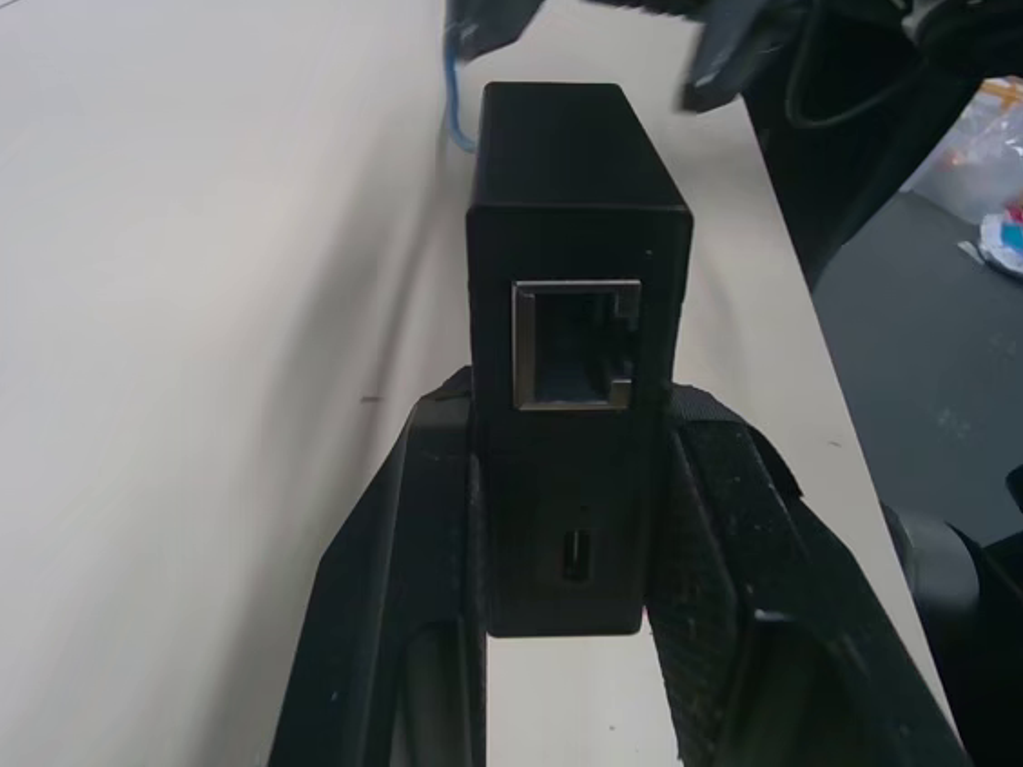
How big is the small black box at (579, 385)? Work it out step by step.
Actual size: about 7.5 cm
Opposite edges: (579, 86), (579, 633)
Size in the image = 633 - 86 = 547 px
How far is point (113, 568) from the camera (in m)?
0.156
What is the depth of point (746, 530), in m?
0.064
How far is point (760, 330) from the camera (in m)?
0.279
